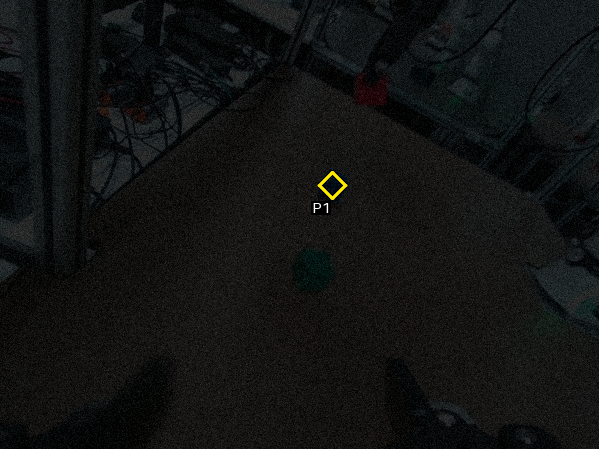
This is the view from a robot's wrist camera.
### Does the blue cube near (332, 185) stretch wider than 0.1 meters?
No

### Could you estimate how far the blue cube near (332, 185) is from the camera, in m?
About 0.809 meters

